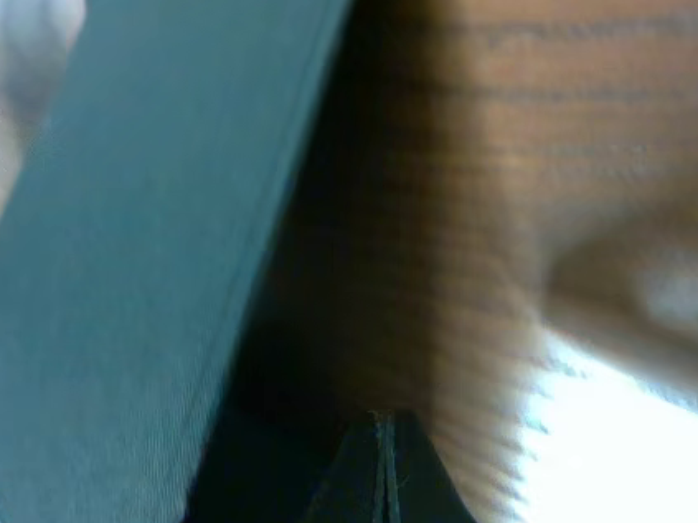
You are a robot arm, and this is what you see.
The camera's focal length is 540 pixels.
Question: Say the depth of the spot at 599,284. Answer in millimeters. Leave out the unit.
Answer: 101

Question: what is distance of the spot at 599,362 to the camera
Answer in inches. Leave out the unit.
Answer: 4.1

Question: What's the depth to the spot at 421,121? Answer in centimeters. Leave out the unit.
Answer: 12.7

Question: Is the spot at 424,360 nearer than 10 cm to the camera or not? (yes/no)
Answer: no

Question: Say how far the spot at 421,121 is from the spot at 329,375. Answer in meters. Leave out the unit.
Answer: 0.083

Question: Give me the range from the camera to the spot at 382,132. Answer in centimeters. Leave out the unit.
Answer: 13.6

